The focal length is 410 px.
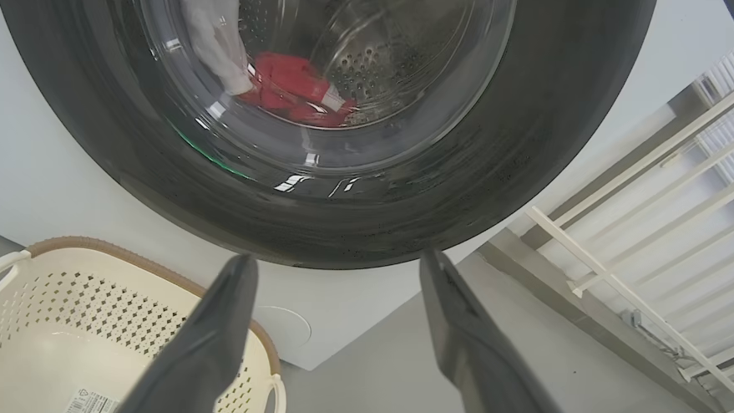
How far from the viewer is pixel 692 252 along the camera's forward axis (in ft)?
5.33

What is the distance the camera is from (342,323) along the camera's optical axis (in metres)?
0.57

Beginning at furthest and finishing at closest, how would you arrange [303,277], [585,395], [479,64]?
[585,395], [303,277], [479,64]

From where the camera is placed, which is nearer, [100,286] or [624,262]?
[100,286]

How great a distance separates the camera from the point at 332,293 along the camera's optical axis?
530 millimetres

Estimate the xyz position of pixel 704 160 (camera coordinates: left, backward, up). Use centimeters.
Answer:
(-118.7, -144.3, 16.3)

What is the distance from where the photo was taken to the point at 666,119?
1.38 meters

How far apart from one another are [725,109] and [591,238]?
622mm

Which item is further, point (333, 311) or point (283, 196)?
point (333, 311)

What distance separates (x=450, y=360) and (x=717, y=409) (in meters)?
2.98

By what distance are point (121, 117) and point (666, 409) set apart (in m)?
2.34

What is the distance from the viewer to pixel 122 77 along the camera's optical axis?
0.34 meters

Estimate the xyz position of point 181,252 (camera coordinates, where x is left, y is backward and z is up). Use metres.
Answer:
(0.225, -0.483, -0.057)

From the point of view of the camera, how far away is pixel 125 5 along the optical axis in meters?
0.32

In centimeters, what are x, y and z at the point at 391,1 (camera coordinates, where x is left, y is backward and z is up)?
(-2.4, -41.6, 20.6)

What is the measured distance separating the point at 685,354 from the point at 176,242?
2.44 metres

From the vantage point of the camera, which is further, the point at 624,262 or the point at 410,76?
the point at 624,262

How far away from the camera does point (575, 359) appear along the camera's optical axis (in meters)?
1.48

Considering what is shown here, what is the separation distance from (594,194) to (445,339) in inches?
67.38

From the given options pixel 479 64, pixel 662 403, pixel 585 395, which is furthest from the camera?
pixel 662 403

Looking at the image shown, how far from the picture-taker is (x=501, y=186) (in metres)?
0.39

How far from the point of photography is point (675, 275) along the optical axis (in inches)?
67.50

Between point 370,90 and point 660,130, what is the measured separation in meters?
1.40
